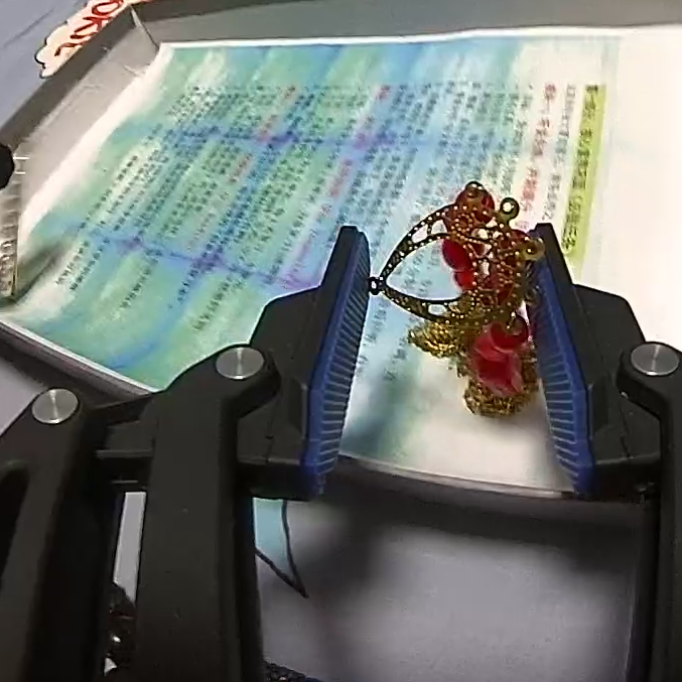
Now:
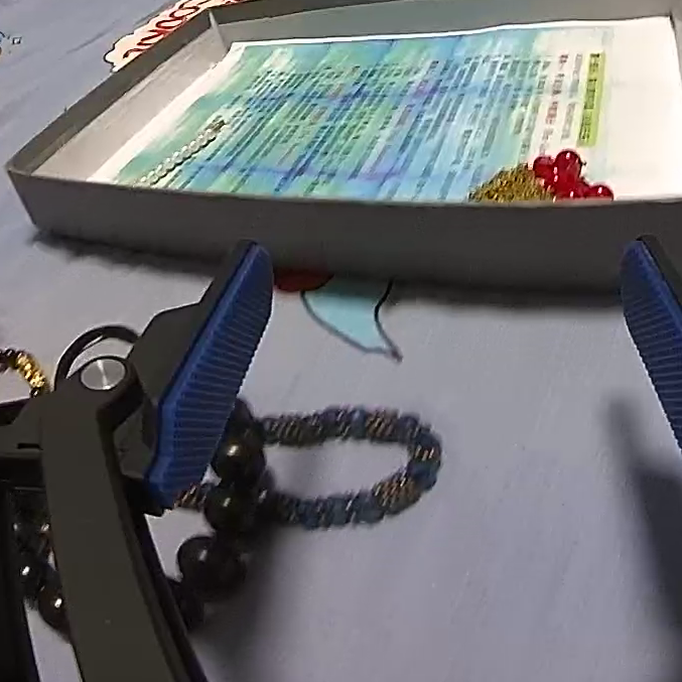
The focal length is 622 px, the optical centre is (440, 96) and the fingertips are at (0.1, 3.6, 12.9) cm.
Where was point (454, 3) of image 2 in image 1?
[417, 1]
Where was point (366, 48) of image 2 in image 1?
[307, 58]
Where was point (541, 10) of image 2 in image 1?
[525, 13]
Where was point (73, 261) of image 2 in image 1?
out of view
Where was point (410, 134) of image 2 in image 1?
[343, 214]
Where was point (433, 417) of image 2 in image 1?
[344, 680]
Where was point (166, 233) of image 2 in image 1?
[54, 350]
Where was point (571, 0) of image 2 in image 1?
[564, 2]
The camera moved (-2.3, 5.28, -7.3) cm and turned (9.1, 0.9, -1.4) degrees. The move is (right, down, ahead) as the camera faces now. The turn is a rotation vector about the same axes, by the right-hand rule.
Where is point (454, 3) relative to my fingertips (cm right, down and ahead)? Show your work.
In image 1: (417, 1)
Lens distortion: small
Without the rotation = (417, 1) rotated by (-9.1, -0.9, 1.4) degrees = (409, 100)
Shift in y = 100 - 3 = 97 px
Pixels from centre = 100 - 96 = 4 px
Depth = (focal length * move down - pixels from centre * move ahead) / shift = (622 * 5.28 - 4 * (-7.3)) / 97 = (3284.16 - (-29.2)) / 97 = 3313.36 / 97 = 34.2 cm
Right of the camera = (x - centre x) * depth / focal length = (454 - 440) * 34.2 / 622 = 0.8 cm
Down from the camera = (y - centre y) * depth / focal length = (3 - 96) * 34.2 / 622 = -5.1 cm
From the fingertips = (right, down, depth) - fingertips = (0.8, -5.1, 34.2) - (0.1, 3.6, 12.9) = (0.7, -8.7, 21.3) cm
Between the fingers? no
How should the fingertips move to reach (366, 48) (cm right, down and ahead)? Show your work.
In image 1: (307, 58)
Lens distortion: small
Without the rotation = (307, 58) rotated by (-9.1, -0.9, 1.4) degrees = (296, 154)
Shift in y = 154 - 48 = 106 px
Pixels from centre = 154 - 96 = 58 px
Depth = (focal length * move down - pixels from centre * move ahead) / shift = (622 * 5.28 - 58 * (-7.3)) / 106 = (3284.16 - (-423.4)) / 106 = 3707.56 / 106 = 35.0 cm
Right of the camera = (x - centre x) * depth / focal length = (366 - 440) * 35.0 / 622 = -4.2 cm
Down from the camera = (y - centre y) * depth / focal length = (48 - 96) * 35.0 / 622 = -2.7 cm
From the fingertips = (right, down, depth) - fingertips = (-4.2, -2.7, 35.0) - (0.1, 3.6, 12.9) = (-4.3, -6.3, 22.1) cm
Between the fingers? no
